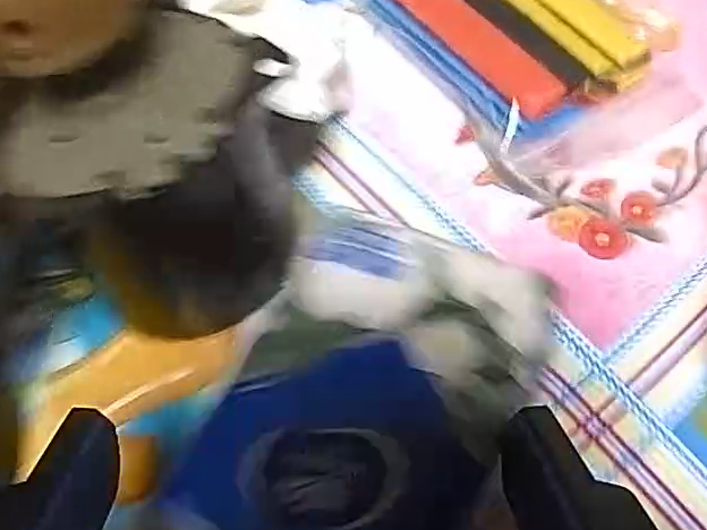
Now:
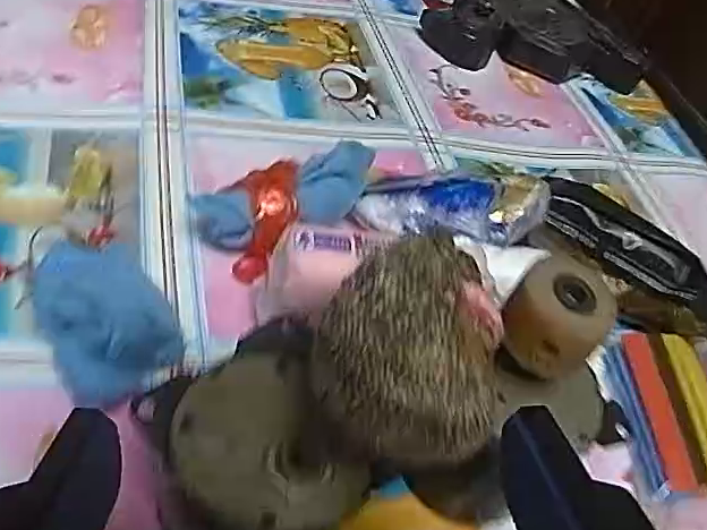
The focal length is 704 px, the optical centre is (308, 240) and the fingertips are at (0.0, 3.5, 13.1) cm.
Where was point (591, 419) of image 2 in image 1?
[226, 76]
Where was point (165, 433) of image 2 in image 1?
out of view
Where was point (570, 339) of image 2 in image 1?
out of view
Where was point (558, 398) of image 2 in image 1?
[161, 80]
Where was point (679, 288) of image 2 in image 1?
out of view
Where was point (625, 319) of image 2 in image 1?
out of view
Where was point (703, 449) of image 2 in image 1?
[564, 43]
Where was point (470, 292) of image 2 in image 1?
out of view
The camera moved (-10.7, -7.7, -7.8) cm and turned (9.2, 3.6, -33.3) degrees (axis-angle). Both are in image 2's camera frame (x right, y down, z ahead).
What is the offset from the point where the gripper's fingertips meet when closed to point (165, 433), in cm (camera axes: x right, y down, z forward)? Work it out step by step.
In image 1: out of view, so can't triangulate
Depth: about 18.1 cm
Right of the camera: about -3.8 cm
Down from the camera: about 5.2 cm
Offset = (right, down, depth) - fingertips = (-3.8, 5.2, 18.1) - (0.0, 3.5, 13.1) = (-3.8, 1.7, 5.0) cm
Between the fingers? no
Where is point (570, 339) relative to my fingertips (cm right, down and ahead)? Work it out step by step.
In image 1: out of view, so can't triangulate
Depth: about 19.4 cm
Right of the camera: about 7.7 cm
Down from the camera: about 2.9 cm
Offset = (right, down, depth) - fingertips = (7.7, 2.9, 19.4) - (0.0, 3.5, 13.1) = (7.7, -0.6, 6.3) cm
Between the fingers? no
